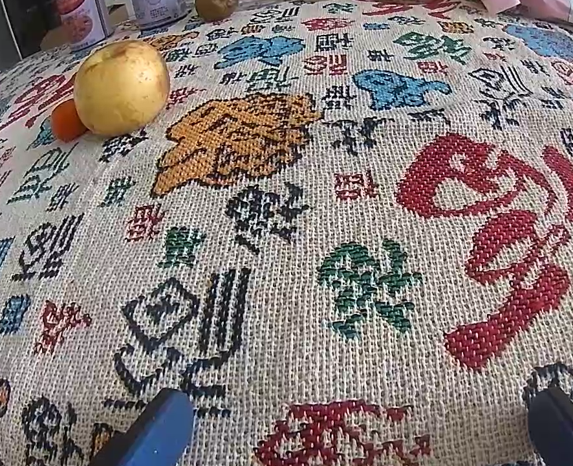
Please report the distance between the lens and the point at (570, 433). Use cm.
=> About 6.5 cm
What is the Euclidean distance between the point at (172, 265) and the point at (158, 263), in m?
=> About 0.007 m
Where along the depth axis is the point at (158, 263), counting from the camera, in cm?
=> About 15.5 cm
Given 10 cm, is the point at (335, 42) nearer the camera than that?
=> No
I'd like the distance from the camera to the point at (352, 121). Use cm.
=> About 19.2 cm
